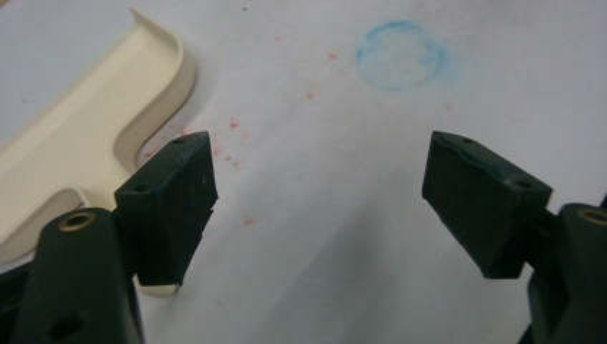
(1) the depth at the spot at pixel (523, 159)? Report lengths in millimetres. Roughly is fine. Spell it out.
Solution: one hundred thirty-one millimetres
(2) Distance, the dustpan at pixel (70, 135) to the spot at pixel (523, 159)? Report lengths in millimetres. Roughly is fine. Spell it out.
Solution: two hundred sixty-two millimetres
(3) Is the spot at pixel (360, 92) nearer to the point the photo was taken from than the dustpan at pixel (70, 135)? (Y/N)
Solution: Y
(4) Measure the spot at pixel (102, 240) to the spot at pixel (360, 92), straight line. Report lengths in millimetres. Roughly is fine. Spell it out.
Solution: one hundred thirty-five millimetres
